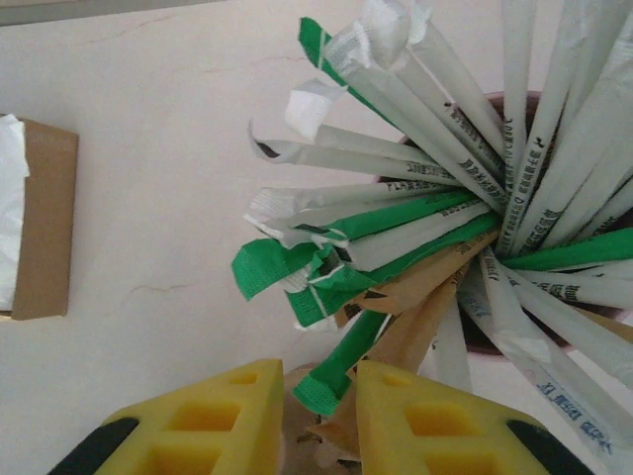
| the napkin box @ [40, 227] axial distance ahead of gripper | 0.28 metres |
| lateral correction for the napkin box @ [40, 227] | left |
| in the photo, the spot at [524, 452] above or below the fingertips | below |
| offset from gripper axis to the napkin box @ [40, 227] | 0.29 metres to the left / 0.10 metres down |
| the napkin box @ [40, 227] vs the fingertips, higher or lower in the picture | higher |
